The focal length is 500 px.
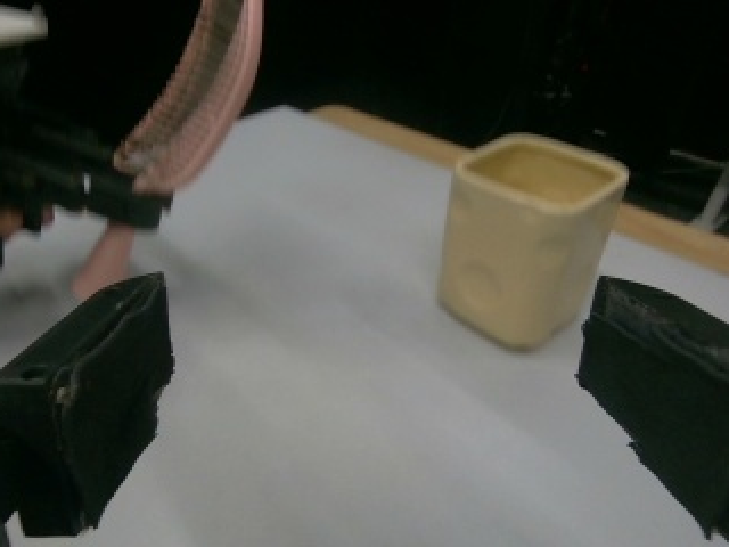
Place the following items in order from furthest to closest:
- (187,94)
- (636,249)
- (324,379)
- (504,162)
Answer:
(636,249)
(504,162)
(324,379)
(187,94)

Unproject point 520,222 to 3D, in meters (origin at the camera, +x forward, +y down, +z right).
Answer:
(0.277, -0.028, 0.084)

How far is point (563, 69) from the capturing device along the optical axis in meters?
1.95

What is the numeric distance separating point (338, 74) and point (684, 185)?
4.236ft

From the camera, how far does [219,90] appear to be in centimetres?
22.6

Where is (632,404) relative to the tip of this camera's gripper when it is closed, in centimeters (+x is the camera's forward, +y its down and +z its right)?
(-3.0, 1.5, 4.3)

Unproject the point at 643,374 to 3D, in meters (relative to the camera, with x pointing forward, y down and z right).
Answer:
(0.080, 0.016, 0.043)

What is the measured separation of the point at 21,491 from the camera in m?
0.06

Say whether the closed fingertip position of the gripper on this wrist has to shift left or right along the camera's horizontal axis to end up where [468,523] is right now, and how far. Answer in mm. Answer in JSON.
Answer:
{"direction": "right", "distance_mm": 50}

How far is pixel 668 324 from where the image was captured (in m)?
0.07

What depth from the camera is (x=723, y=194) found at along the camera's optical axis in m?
1.54

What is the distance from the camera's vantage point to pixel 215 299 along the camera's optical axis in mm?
367

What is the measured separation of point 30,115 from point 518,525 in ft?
1.13

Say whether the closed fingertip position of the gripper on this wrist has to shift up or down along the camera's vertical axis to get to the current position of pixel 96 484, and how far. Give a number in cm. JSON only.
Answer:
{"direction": "down", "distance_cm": 2.3}

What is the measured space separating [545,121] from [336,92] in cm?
77.5

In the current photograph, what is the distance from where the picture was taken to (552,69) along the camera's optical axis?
1.91 meters

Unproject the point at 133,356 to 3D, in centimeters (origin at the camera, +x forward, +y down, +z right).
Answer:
(7.5, 1.3, -3.6)

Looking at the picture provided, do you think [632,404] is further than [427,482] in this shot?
No

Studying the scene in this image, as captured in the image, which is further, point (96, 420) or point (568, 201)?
point (568, 201)

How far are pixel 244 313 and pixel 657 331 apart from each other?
309 mm

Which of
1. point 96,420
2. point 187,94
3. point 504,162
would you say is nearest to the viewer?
point 96,420

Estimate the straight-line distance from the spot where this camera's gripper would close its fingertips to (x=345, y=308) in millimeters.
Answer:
251

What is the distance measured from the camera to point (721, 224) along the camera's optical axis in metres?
1.63

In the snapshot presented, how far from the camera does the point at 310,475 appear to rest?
0.26m

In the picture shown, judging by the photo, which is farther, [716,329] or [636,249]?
[636,249]

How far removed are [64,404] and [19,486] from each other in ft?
0.05

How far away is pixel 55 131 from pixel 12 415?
0.28m
